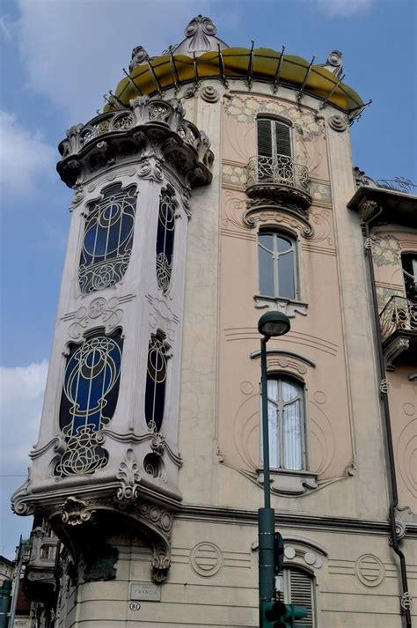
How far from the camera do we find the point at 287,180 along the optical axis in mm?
20547

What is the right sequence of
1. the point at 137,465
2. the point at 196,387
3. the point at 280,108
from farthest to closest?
the point at 280,108, the point at 196,387, the point at 137,465

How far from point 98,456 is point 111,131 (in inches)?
342

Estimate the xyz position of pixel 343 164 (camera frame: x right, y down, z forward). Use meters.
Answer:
(4.13, -4.58, 21.98)

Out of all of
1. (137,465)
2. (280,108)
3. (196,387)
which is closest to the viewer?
(137,465)

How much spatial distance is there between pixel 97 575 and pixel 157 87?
15.0m

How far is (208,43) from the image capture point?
24.4 meters

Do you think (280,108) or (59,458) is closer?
(59,458)

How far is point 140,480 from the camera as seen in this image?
552 inches

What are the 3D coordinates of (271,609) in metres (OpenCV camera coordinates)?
(0.90, 4.22, 10.25)

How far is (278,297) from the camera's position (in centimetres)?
1880

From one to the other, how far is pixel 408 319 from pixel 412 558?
6004mm

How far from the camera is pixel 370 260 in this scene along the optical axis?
20016 millimetres

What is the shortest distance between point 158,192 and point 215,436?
20.7 ft

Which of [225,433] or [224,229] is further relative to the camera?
[224,229]

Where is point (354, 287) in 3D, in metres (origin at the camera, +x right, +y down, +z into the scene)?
(3.97, -0.72, 19.59)

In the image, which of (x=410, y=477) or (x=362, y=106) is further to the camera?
(x=362, y=106)

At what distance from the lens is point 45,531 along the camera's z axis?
26984 millimetres

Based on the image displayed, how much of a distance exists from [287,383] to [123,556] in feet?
19.5

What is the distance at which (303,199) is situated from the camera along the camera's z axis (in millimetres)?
20344

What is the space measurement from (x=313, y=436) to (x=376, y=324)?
12.2ft

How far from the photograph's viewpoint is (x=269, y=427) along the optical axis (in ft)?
56.3

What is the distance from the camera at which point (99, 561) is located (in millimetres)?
14328
